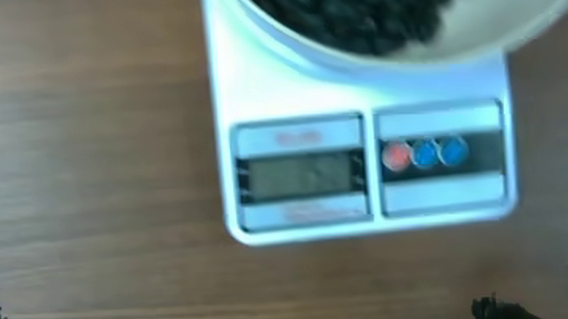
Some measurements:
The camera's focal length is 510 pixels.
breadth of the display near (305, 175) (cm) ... 2
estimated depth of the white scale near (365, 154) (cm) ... 26
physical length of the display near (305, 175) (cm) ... 5
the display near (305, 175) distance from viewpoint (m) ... 0.26
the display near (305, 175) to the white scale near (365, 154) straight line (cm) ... 3
